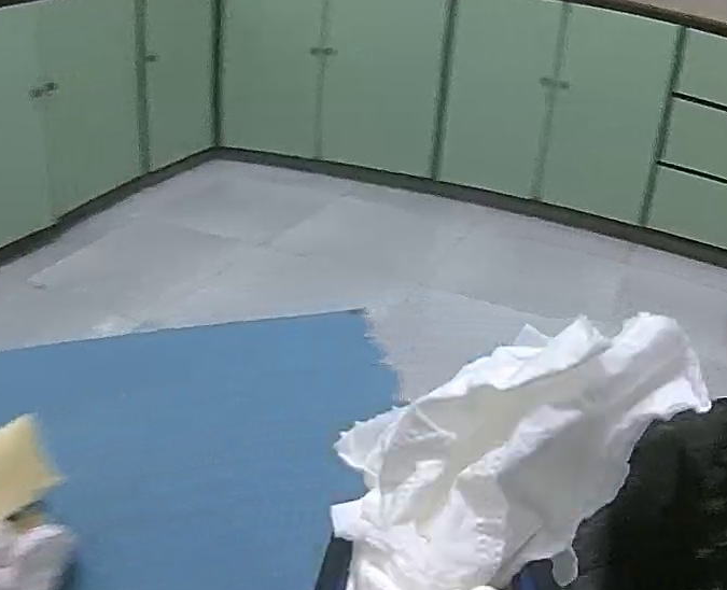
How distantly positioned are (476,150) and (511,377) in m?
2.117

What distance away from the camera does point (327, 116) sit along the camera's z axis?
2.336 meters

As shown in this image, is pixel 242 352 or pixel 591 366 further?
pixel 242 352

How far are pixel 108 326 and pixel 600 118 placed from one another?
5.005ft

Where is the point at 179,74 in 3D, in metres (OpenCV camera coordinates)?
(-0.677, -0.809, 2.254)

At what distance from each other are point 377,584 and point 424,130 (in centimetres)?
220.0

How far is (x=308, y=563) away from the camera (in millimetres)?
297

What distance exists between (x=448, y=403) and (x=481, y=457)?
13 millimetres

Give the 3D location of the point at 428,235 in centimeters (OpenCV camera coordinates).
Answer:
(19.0, -17.9, 196.3)

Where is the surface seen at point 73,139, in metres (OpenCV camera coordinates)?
(-0.905, -0.501, 1.886)

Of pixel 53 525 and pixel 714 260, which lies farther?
pixel 714 260

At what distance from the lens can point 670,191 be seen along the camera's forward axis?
1.902 m

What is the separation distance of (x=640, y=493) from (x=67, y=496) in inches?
12.56

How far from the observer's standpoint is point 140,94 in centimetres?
210.2

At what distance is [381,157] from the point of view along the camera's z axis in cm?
231.5

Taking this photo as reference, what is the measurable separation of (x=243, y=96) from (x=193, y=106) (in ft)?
0.655

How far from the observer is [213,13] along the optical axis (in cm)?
232.7

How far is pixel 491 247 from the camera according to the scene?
6.276ft

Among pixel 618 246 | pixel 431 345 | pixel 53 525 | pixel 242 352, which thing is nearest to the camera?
pixel 53 525

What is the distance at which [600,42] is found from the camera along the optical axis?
5.953 ft

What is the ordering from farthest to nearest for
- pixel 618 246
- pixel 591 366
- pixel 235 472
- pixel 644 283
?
pixel 618 246 → pixel 644 283 → pixel 235 472 → pixel 591 366

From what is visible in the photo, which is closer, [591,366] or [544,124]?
[591,366]

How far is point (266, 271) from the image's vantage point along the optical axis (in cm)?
172.5
